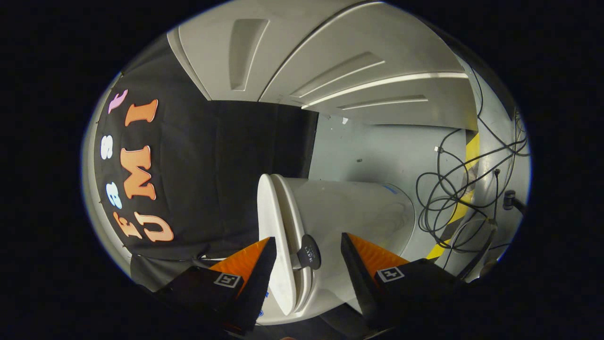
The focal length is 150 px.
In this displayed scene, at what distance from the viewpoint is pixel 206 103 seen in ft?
1.875

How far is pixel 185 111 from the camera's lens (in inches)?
21.01

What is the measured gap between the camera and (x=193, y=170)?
681 mm

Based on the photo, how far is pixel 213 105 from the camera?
588 mm

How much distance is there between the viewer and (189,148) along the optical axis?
2.053ft

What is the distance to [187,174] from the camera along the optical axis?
2.191ft
